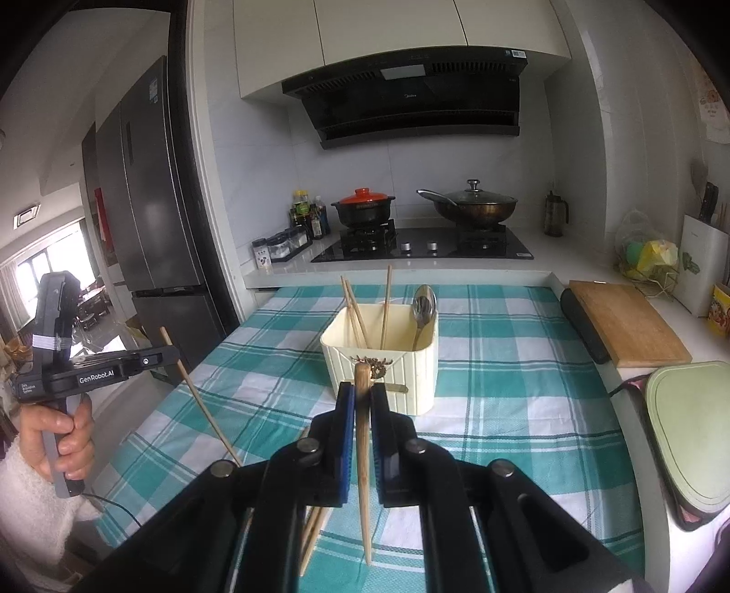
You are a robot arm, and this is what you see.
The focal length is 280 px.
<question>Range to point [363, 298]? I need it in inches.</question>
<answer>30.7 inches.</answer>
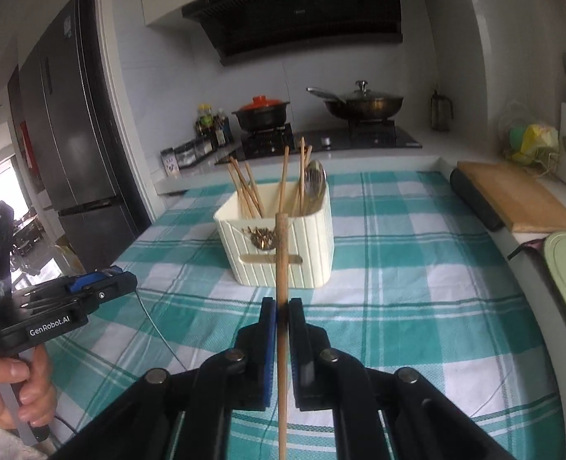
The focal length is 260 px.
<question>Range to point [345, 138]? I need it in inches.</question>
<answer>36.4 inches.</answer>
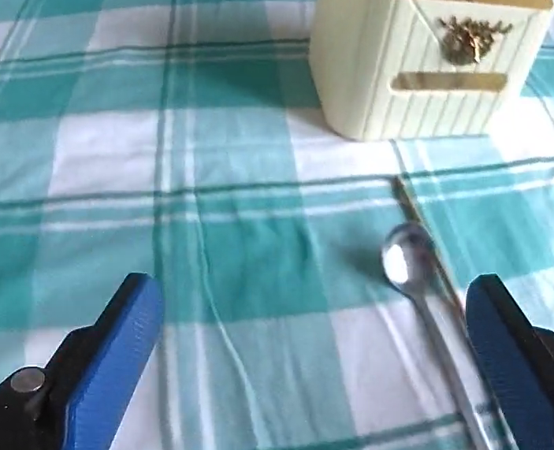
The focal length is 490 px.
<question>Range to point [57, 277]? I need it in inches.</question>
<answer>10.9 inches.</answer>
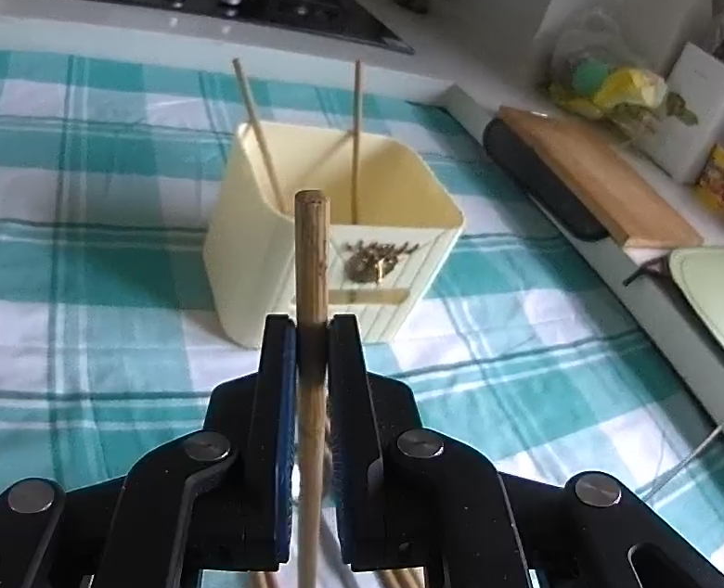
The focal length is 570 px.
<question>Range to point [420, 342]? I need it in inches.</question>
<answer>19.7 inches.</answer>
